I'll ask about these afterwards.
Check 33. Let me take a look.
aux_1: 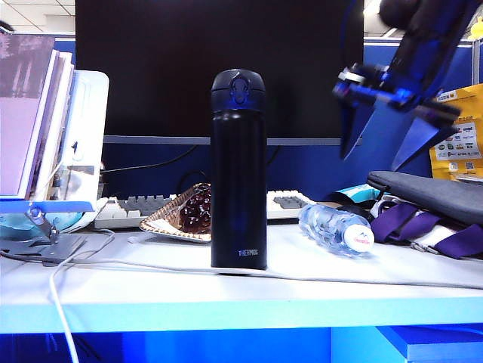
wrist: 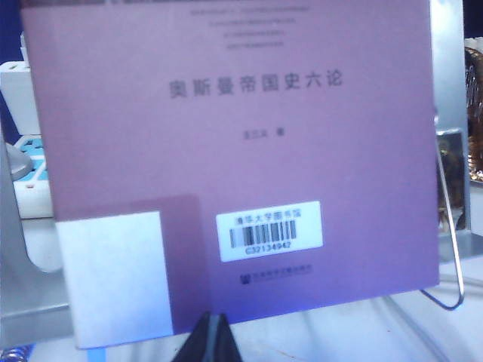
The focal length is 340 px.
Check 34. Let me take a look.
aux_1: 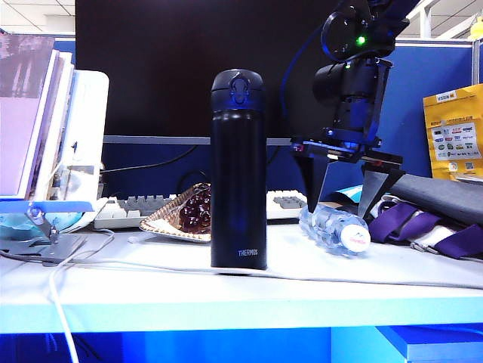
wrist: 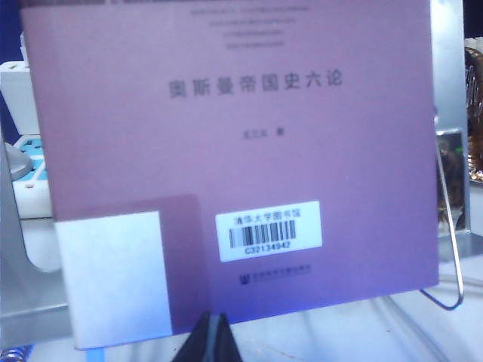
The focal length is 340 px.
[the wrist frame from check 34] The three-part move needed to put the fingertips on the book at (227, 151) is 0.2 cm right, 3.0 cm up and 4.7 cm forward.
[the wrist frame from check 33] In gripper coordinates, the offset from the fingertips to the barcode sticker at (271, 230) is 1.7 cm right, 0.3 cm up and 3.7 cm forward.
